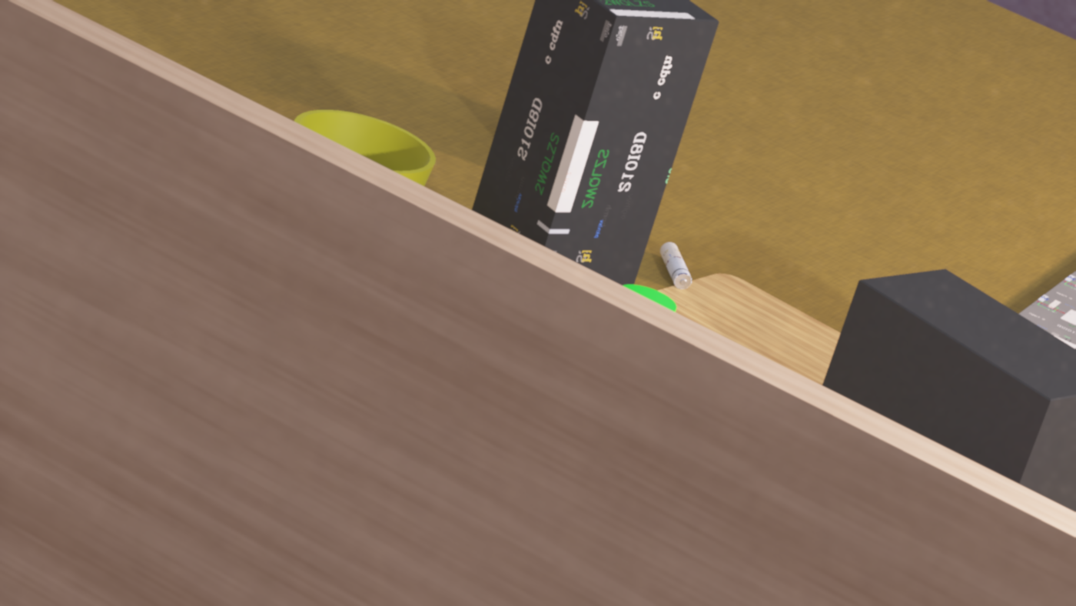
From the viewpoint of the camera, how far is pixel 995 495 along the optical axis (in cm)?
125.6

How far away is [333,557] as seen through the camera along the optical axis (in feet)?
4.606

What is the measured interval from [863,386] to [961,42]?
84.6 cm

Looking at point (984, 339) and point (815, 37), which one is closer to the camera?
point (984, 339)

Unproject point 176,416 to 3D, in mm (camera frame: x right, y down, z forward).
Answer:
(-146, 46, 1429)

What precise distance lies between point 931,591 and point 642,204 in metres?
0.620

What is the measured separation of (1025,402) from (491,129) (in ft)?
1.682

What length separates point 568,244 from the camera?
1.853 meters

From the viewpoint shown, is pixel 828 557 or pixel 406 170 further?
pixel 406 170

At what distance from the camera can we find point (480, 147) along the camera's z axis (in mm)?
2173

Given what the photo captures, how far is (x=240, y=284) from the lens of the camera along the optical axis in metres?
1.399

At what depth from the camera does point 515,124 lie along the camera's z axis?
186.2 cm

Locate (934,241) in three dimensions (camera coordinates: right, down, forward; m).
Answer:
(0.253, -0.039, 2.254)

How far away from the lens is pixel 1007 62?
2.664 meters

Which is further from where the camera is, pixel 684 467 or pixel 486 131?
pixel 486 131

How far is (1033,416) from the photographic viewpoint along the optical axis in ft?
5.920

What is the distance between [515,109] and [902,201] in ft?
1.674
